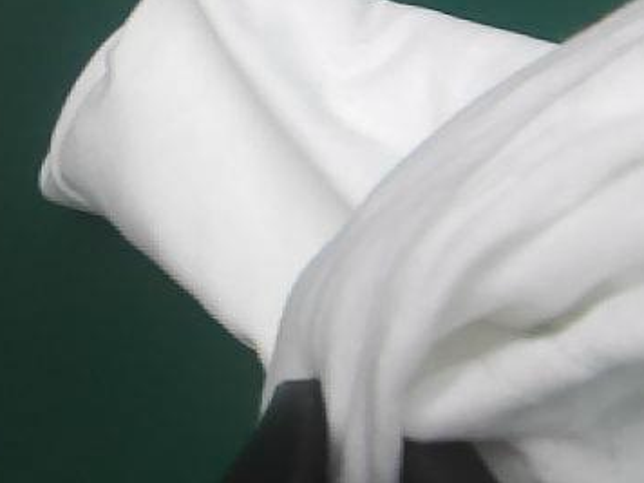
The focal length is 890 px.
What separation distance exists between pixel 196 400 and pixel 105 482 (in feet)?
0.21

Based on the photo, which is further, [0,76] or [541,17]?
[0,76]

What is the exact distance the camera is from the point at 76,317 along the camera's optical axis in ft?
1.41

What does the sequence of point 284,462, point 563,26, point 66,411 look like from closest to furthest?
point 284,462 < point 563,26 < point 66,411

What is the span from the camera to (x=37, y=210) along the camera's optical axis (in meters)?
0.46

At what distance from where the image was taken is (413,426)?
0.339 ft

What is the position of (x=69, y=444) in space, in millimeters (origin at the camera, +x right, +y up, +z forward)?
(-115, -93, 419)

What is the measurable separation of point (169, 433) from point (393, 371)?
0.29 m

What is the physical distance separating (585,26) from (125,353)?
24.1cm

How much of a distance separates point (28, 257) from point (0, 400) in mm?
72

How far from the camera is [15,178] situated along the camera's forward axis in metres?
0.48

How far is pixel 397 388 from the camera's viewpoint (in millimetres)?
106

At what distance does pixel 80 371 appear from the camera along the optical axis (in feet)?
1.39

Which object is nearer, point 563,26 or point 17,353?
point 563,26

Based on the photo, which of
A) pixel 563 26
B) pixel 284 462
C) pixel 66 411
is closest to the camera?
pixel 284 462

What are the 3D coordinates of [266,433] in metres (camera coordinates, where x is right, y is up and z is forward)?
(-0.006, -0.022, 0.103)

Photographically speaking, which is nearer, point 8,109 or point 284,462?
point 284,462

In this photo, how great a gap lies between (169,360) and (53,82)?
0.18 m

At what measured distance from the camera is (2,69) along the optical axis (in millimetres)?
506

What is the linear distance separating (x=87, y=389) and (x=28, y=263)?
84 millimetres

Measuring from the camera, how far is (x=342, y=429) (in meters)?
0.11

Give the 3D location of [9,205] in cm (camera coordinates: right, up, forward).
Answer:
(-16.5, 1.9, 48.1)

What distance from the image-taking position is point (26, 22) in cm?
49.9
